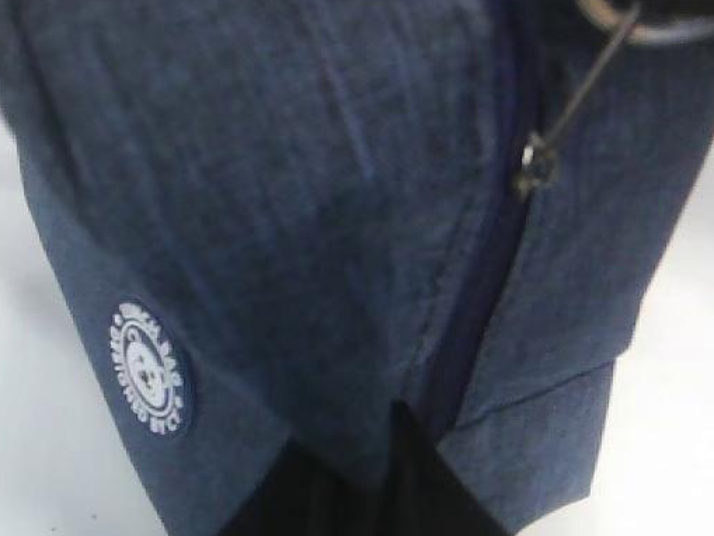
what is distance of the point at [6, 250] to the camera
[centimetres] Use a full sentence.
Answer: Looking through the camera, the point at [6, 250] is about 27.9 centimetres away.
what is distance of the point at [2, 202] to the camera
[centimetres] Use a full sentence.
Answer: Looking through the camera, the point at [2, 202] is about 29.2 centimetres away.
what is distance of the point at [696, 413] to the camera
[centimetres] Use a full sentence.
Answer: Looking through the camera, the point at [696, 413] is about 26.8 centimetres away.
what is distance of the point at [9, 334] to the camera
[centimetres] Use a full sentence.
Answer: Looking through the camera, the point at [9, 334] is about 25.9 centimetres away.
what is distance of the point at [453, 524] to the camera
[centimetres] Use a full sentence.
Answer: Looking through the camera, the point at [453, 524] is about 8.0 centimetres away.
